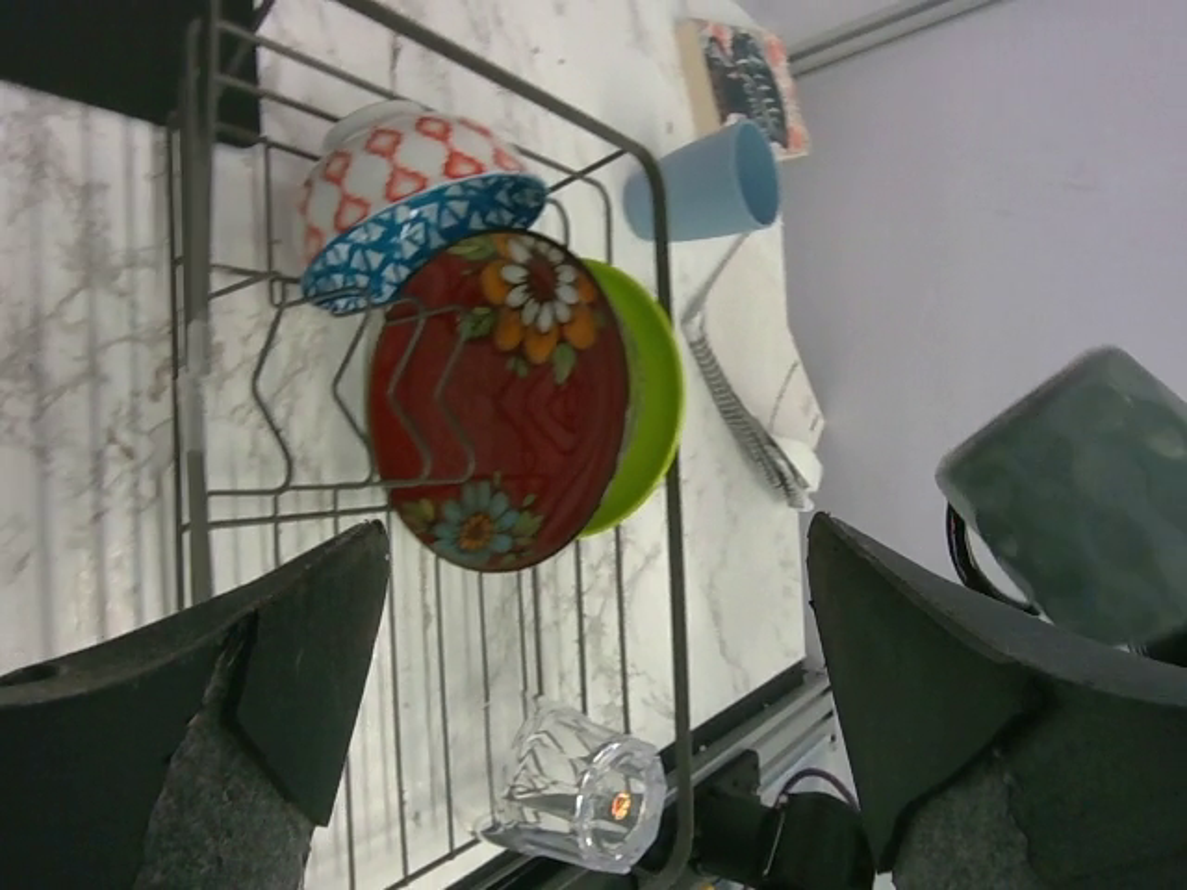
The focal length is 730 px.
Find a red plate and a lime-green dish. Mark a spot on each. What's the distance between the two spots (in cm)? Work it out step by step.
Red plate: at (501, 360), depth ≈ 34.5 cm
Lime-green dish: at (653, 353), depth ≈ 36.1 cm
Offset across the image ≈ 7.3 cm
Depth offset = 36.1 − 34.5 = 1.6 cm
Straight-line distance = √(offset across the image² + depth offset²) = √(7.3² + 1.6²) = 7.5 cm
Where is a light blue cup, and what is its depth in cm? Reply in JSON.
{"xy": [724, 177], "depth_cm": 50.5}
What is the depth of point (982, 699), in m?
0.080
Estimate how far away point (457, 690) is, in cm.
42.5
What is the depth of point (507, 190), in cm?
30.3
